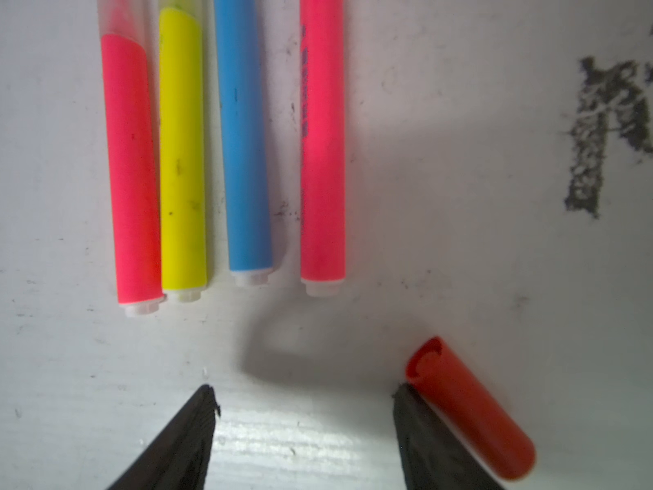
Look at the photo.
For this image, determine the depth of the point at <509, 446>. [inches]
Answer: The point at <509, 446> has a depth from the camera of 3.7 inches.
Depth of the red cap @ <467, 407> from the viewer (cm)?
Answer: Measured from the camera, the red cap @ <467, 407> is 9.4 centimeters away.
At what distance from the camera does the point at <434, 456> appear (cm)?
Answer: Measured from the camera, the point at <434, 456> is 7.0 centimeters away.
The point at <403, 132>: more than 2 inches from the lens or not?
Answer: Yes
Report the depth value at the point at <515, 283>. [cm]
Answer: The camera sees the point at <515, 283> at a depth of 9.7 centimeters.
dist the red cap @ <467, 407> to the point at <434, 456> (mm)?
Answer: The red cap @ <467, 407> and the point at <434, 456> sit about 30 millimeters from each other.
